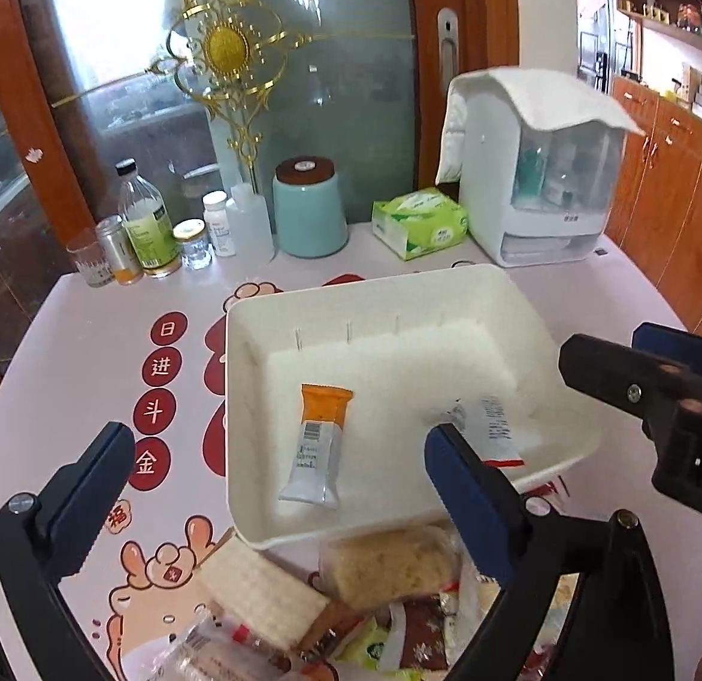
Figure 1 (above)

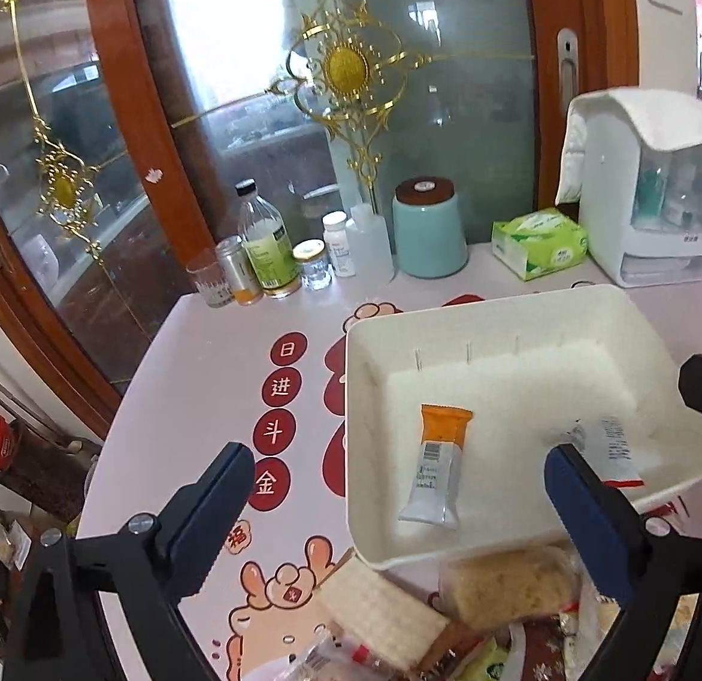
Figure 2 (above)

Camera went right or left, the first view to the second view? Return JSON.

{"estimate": "left"}

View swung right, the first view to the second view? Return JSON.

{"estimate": "no"}

